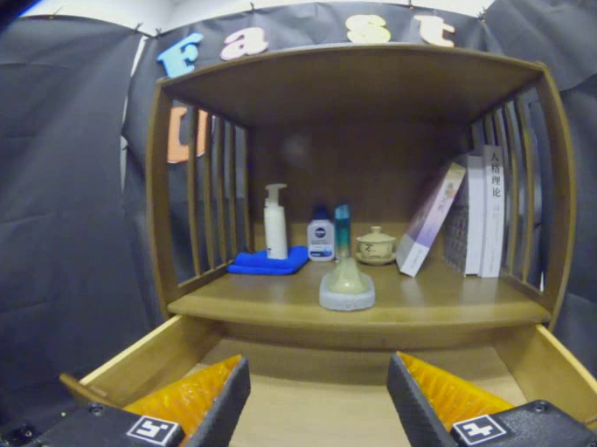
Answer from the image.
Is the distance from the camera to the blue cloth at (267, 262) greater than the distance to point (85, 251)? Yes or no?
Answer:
No.
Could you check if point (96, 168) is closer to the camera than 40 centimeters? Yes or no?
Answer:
No.
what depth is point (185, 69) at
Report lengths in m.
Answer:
Approximately 1.052 meters.
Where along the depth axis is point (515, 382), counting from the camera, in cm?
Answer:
Approximately 22.1 centimeters.
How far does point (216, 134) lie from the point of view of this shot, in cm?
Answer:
Approximately 53.7 centimeters.
